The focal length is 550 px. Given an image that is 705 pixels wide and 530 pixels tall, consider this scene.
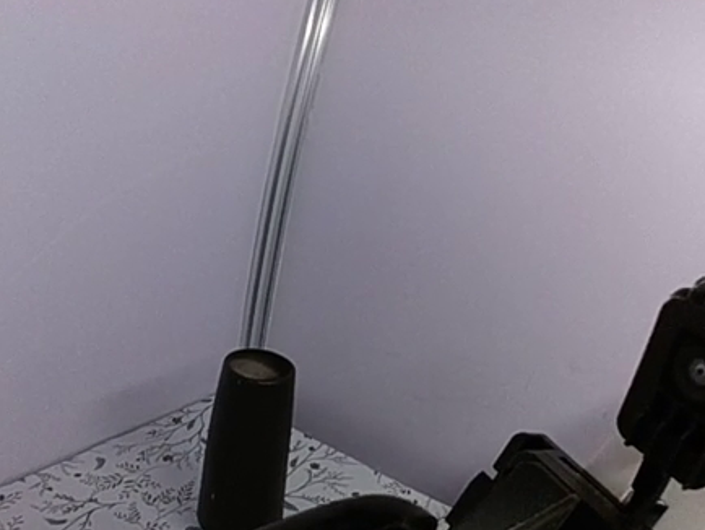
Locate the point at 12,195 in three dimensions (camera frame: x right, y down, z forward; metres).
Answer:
(-0.337, -0.072, 0.479)

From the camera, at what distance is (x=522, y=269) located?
0.670m

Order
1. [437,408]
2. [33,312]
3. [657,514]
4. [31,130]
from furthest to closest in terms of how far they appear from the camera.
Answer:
1. [437,408]
2. [33,312]
3. [31,130]
4. [657,514]

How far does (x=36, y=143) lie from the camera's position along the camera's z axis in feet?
1.594

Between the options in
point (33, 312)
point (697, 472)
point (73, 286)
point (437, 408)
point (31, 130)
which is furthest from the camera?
point (437, 408)

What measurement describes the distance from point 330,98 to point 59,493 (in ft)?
2.084

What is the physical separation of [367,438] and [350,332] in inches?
6.48

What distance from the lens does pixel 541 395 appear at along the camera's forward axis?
0.671 metres

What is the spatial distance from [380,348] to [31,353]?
1.534ft

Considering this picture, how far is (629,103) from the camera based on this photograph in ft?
1.904

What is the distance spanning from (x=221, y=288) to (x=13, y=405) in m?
0.351

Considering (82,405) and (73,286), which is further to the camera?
(82,405)

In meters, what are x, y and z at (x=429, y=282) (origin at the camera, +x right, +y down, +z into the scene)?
(0.103, 0.023, 0.736)

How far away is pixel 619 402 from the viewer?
0.618 m

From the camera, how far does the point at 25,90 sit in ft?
1.494

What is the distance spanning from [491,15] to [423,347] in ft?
1.490

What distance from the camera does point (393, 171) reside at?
0.746 meters

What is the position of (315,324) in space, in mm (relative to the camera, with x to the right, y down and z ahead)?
(-56, 90, 839)

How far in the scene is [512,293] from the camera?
0.679 metres

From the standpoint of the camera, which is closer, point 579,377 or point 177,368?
point 579,377

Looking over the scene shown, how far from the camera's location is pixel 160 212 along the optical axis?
65.8 cm

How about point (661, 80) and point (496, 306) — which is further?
point (496, 306)

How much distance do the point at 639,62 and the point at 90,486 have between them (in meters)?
0.824
